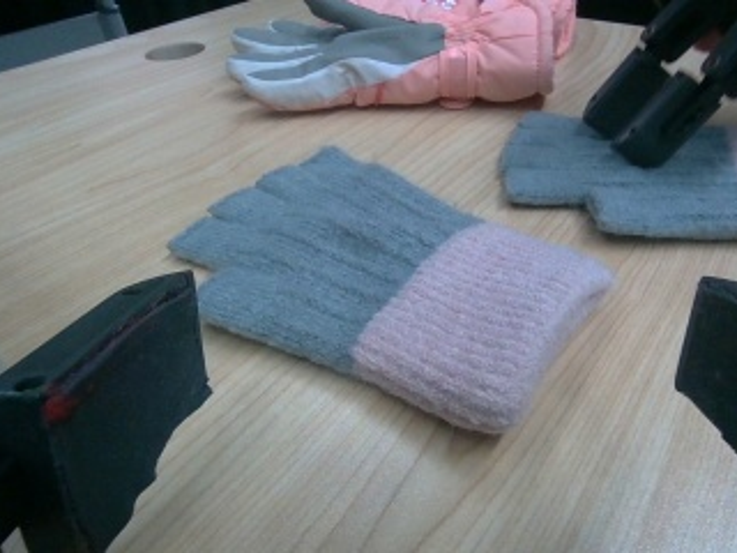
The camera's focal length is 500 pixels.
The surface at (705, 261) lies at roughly one hundred eighty-six millimetres from the camera.
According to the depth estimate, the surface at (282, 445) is one hundred thirty-nine millimetres from the camera.
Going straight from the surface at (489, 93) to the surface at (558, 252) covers one hundred fifty-eight millimetres.
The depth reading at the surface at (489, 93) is two hundred eighty-eight millimetres.
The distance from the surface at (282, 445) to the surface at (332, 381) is twenty-five millimetres.
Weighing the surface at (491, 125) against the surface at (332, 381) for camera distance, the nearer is the surface at (332, 381).
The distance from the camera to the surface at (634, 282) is one hundred seventy-nine millimetres.
